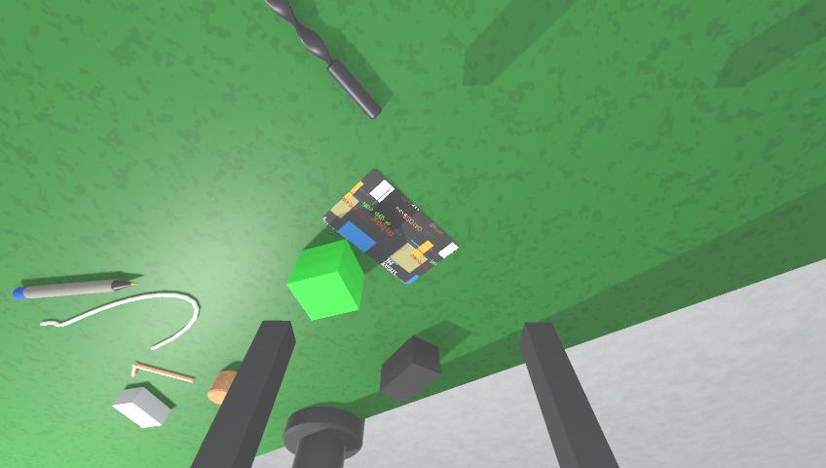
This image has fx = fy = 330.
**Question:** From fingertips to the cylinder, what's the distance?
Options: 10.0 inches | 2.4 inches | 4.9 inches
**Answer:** 10.0 inches

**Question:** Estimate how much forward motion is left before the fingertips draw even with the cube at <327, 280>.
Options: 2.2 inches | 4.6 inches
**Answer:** 2.2 inches

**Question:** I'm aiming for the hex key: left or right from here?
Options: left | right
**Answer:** left

